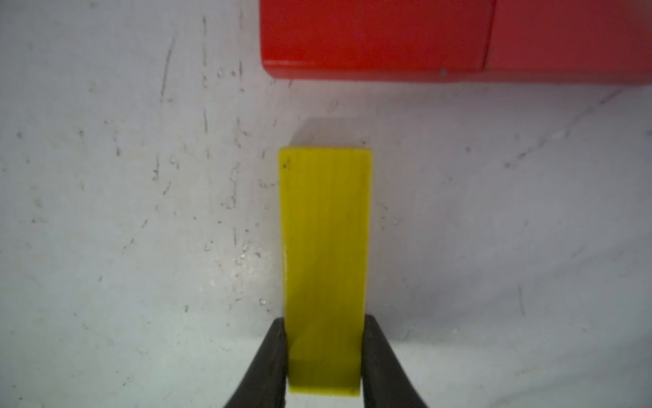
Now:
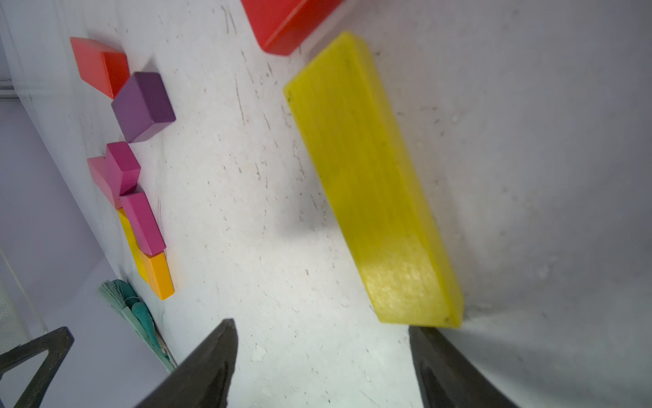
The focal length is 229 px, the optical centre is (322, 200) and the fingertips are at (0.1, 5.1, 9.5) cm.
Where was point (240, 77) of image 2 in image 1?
[185, 43]
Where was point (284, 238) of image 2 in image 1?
[165, 262]
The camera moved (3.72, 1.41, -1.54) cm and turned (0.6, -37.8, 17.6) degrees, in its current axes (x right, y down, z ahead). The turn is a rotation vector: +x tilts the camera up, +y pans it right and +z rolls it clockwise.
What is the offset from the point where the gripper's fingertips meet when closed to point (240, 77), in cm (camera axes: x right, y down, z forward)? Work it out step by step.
Match in image 1: (185, 43)
Lens distortion: small
Without the rotation = (185, 43) rotated by (-0.6, 37.8, -17.6) degrees = (316, 93)
Disparity in x = 316 - 240 = 76 px
Pixels from centre = 316 - 322 = -6 px
Depth = (focal length * move right - pixels from centre * move ahead) / disparity = (229 * 3.72 - (-6) * (-1.54)) / 76 = (851.88 - 9.24) / 76 = 842.64 / 76 = 11.1 cm
Right of the camera ~ -4.0 cm
Down from the camera ~ -5.6 cm
From the fingertips = (right, down, depth) - fingertips = (-4.0, -5.6, 11.1) - (0.1, 5.1, 9.5) = (-4.1, -10.7, 1.6) cm
Would the fingertips close on that exact spot? no
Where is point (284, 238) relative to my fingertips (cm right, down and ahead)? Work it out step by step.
Match in image 1: (165, 262)
Lens distortion: small
Without the rotation = (165, 262) rotated by (-0.6, 37.8, -17.6) degrees = (355, 271)
Disparity in x = 355 - 284 = 71 px
Pixels from centre = 355 - 322 = 33 px
Depth = (focal length * move right - pixels from centre * move ahead) / disparity = (229 * 3.72 - 33 * (-1.54)) / 71 = (851.88 - (-50.82)) / 71 = 902.7 / 71 = 12.7 cm
Right of the camera = (x - centre x) * depth / focal length = (284 - 322) * 12.7 / 229 = -2.1 cm
Down from the camera = (y - centre y) * depth / focal length = (238 - 200) * 12.7 / 229 = 2.1 cm
From the fingertips = (right, down, depth) - fingertips = (-2.1, 2.1, 12.7) - (0.1, 5.1, 9.5) = (-2.2, -3.0, 3.2) cm
Would the fingertips close on that exact spot? no
